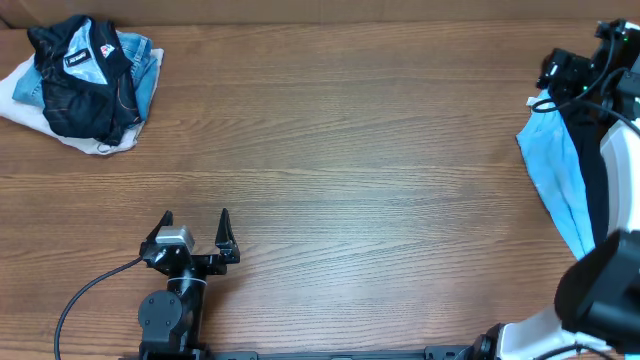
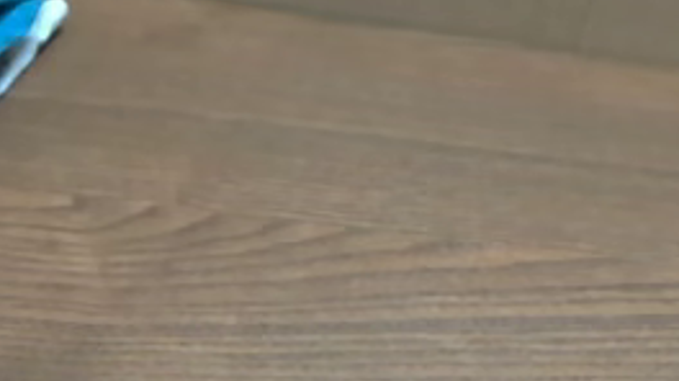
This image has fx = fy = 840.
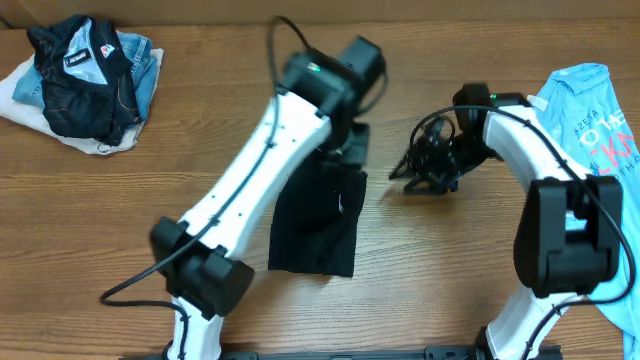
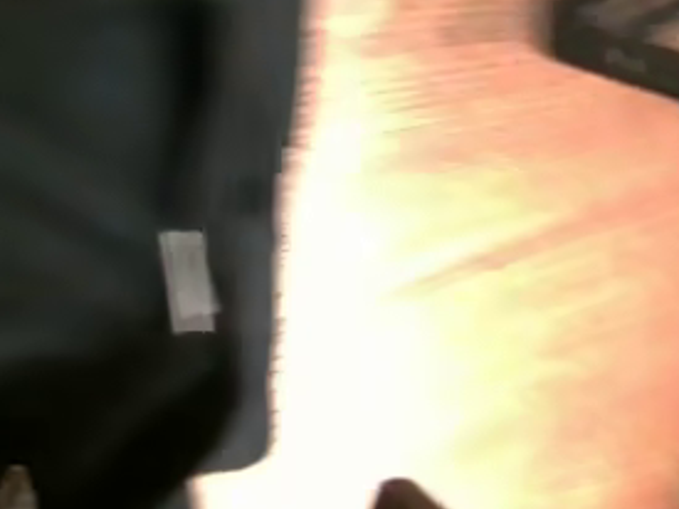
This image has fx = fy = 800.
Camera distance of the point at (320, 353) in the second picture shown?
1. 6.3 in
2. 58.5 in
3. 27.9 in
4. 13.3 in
4
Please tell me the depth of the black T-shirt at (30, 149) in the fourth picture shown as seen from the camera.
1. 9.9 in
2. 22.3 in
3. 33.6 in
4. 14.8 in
1
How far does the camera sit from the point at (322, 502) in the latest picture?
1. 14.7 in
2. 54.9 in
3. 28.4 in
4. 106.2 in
1
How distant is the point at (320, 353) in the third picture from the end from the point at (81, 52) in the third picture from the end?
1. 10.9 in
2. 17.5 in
1
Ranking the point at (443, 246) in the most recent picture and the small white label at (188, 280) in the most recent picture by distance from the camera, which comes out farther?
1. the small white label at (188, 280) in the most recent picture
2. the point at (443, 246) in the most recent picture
2
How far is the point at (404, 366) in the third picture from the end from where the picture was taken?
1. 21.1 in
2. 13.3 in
2
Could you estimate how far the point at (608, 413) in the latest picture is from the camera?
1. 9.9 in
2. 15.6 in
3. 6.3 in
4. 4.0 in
2
